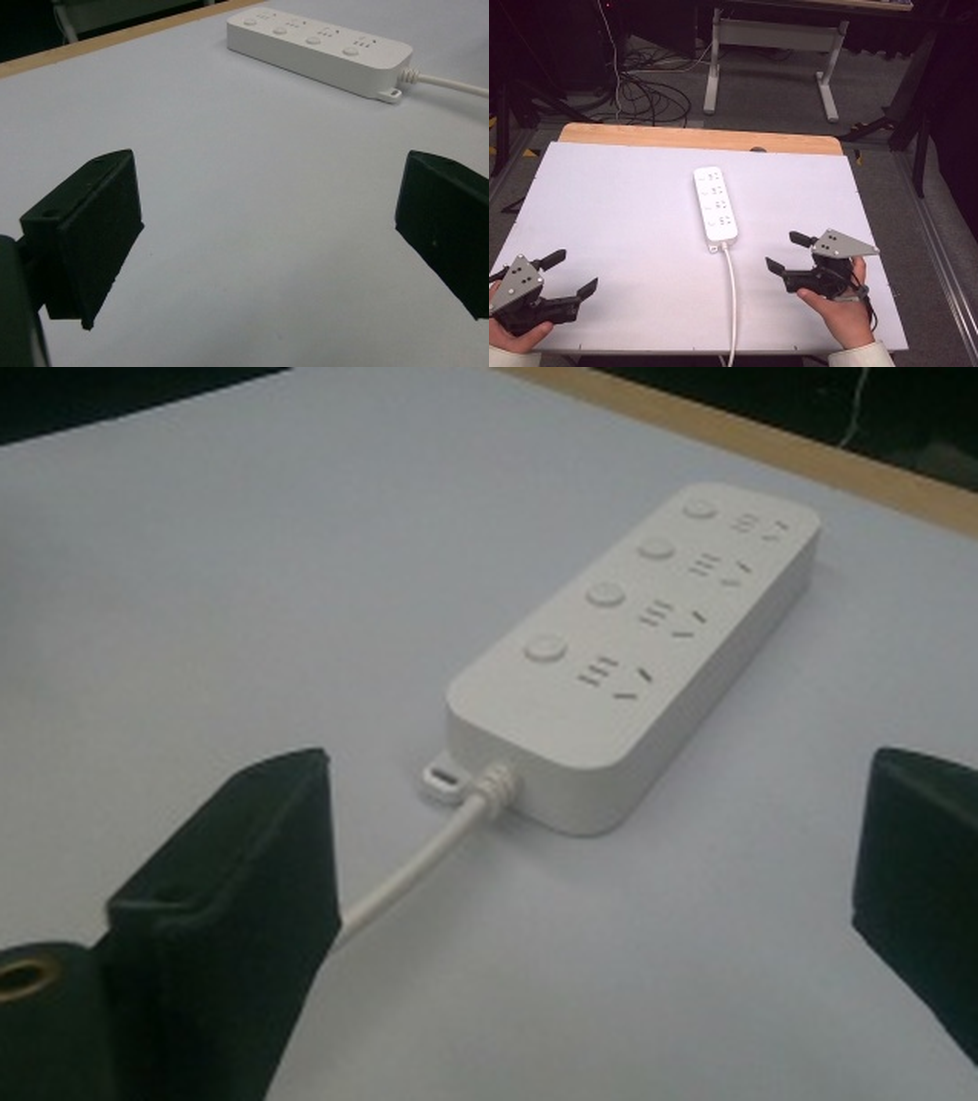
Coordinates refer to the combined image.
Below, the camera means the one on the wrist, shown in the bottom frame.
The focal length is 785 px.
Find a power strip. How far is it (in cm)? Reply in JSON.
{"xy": [638, 649], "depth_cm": 27.6}
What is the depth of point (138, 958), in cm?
6.5
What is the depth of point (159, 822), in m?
0.261
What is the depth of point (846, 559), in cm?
38.0
